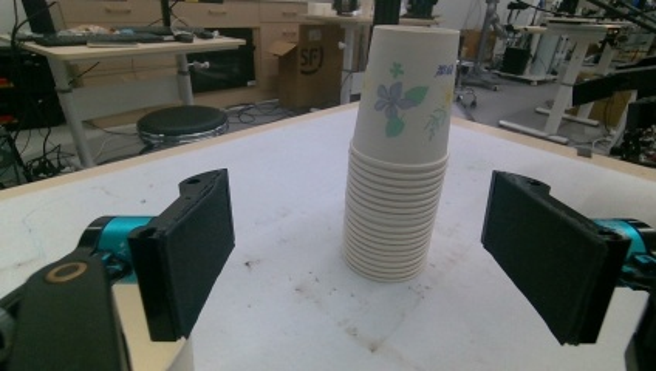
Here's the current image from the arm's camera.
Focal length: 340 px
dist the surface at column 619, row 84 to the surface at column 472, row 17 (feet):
15
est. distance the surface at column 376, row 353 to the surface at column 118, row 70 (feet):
7
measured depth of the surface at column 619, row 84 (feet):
1
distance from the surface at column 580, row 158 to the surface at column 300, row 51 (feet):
7
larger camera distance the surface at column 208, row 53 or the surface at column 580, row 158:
surface at column 208, row 53
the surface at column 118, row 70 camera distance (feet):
6
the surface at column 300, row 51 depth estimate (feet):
8
